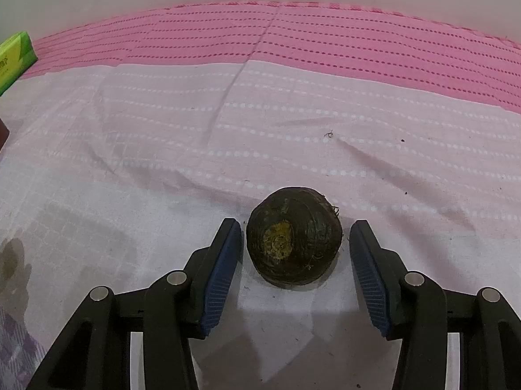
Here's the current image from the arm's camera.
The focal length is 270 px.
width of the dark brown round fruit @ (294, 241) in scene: 0.037 m
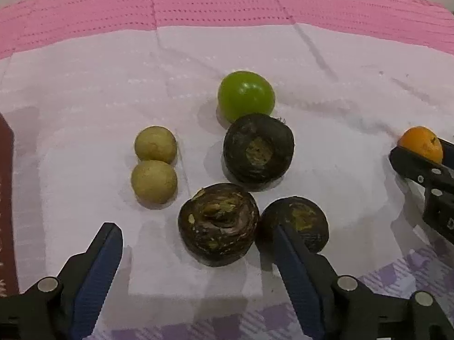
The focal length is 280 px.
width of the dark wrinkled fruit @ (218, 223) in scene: 0.039 m
